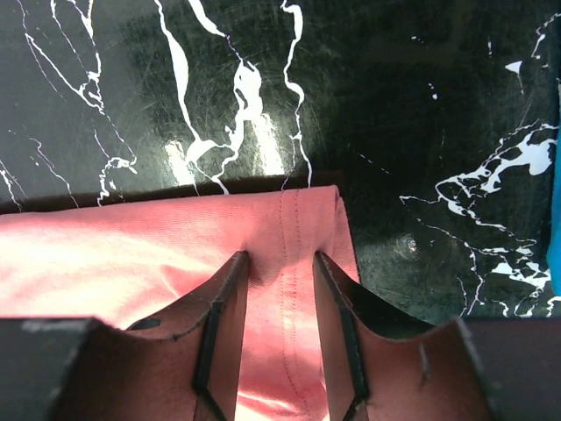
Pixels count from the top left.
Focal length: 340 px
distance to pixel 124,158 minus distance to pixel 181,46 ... 1.3 inches
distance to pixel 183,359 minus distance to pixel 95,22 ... -2.9 inches
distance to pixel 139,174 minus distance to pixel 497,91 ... 2.2 inches
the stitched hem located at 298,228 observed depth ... 5.5 inches
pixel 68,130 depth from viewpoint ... 6.3 inches
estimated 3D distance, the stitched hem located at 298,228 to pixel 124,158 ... 3.5 inches
